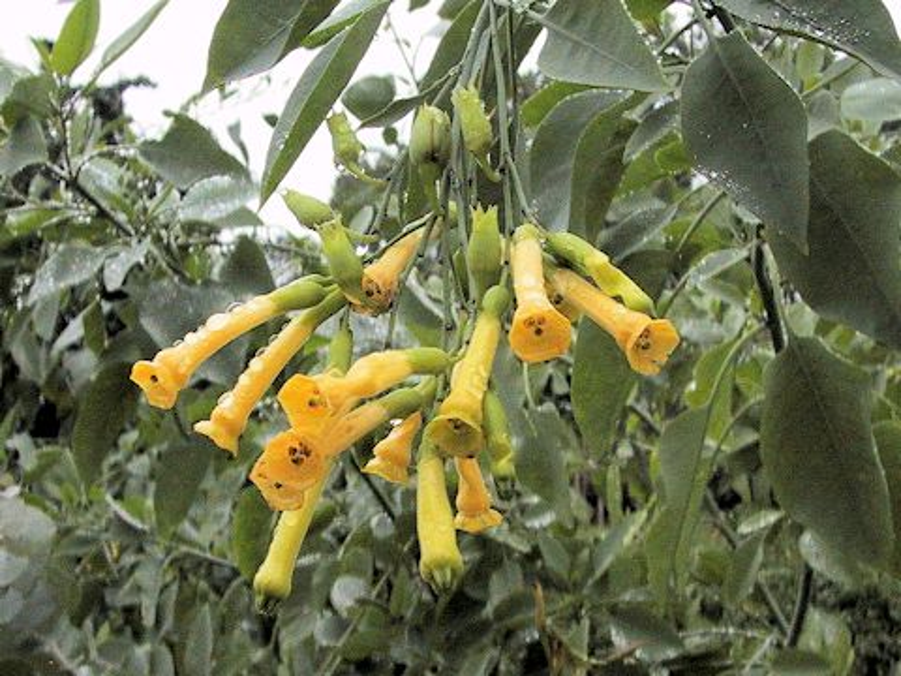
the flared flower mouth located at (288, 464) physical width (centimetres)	1.2
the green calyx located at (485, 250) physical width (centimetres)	0.6
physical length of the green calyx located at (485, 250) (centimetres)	1.6
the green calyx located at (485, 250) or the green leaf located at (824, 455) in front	green calyx
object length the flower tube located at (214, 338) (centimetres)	3.9
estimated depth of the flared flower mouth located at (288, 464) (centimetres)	31.4
